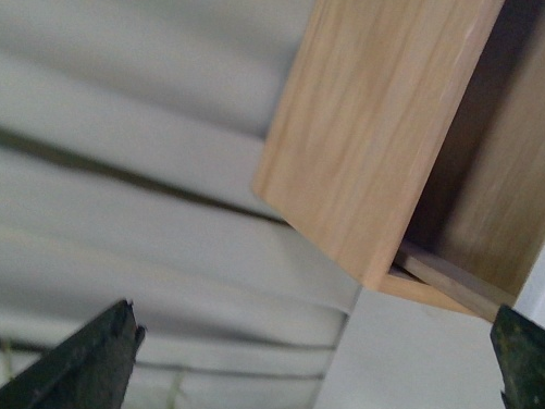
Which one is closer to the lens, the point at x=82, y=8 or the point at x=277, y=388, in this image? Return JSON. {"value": "point at x=82, y=8"}
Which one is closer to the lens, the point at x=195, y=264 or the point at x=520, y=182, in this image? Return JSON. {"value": "point at x=520, y=182"}
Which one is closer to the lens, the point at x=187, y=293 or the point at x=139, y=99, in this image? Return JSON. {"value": "point at x=139, y=99"}
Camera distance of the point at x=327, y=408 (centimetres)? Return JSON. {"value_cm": 52.8}
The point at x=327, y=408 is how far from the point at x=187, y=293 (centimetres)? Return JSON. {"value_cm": 23.0}
